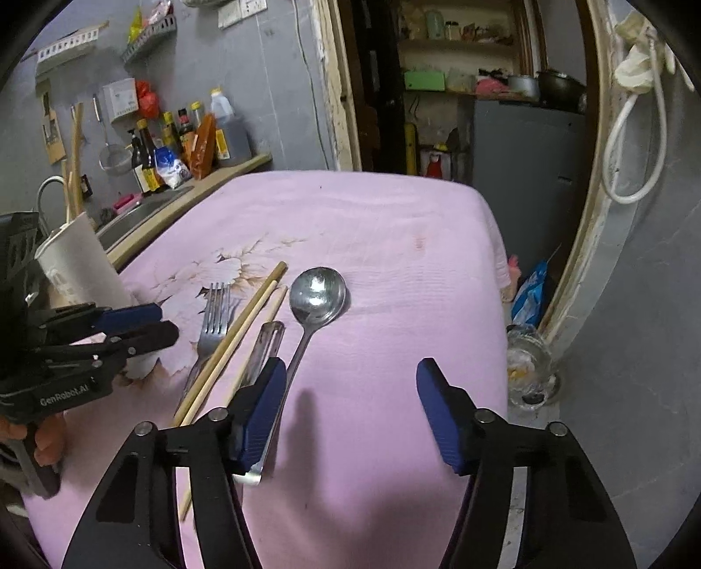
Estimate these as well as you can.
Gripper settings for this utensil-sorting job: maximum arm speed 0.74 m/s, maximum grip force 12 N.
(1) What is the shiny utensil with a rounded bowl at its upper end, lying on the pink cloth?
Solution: A spoon
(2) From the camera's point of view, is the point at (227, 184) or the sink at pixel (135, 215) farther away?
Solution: sink at pixel (135, 215)
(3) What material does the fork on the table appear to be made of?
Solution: Metal
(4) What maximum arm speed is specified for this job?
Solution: 0.74 m/s
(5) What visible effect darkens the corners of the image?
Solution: Vignetting from the lens
